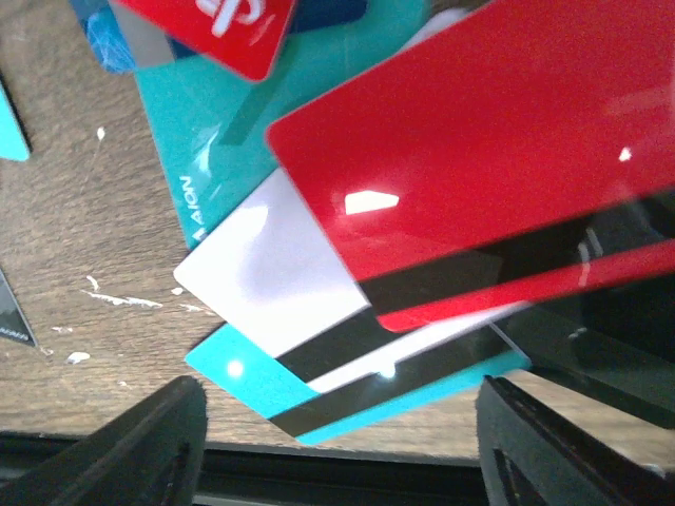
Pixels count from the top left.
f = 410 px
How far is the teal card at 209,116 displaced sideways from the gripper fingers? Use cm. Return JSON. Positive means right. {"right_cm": -2.6}
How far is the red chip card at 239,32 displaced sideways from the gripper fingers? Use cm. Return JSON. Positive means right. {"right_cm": -1.7}
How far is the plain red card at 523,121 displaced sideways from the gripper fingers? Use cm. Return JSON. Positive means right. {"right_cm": 2.9}
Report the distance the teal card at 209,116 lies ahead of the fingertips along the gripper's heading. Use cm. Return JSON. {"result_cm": 1.2}
